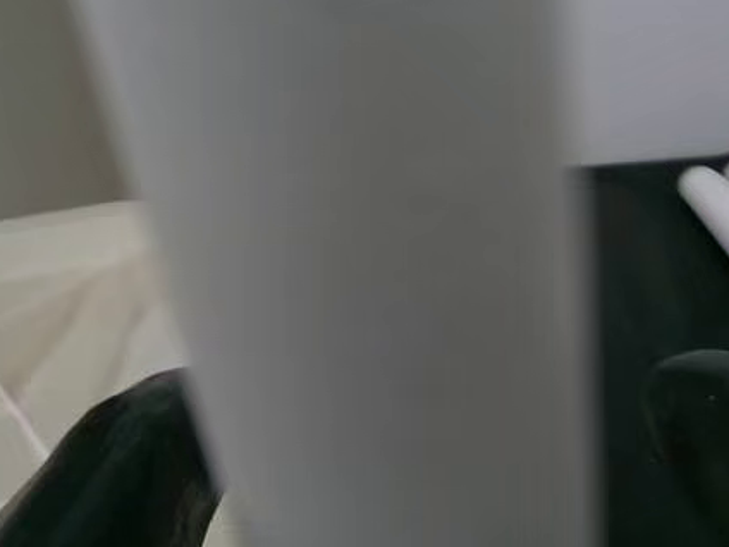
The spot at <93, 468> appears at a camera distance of 6.9 cm.
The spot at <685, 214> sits 47.9 cm from the camera.
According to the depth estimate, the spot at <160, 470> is 7.3 cm from the camera.
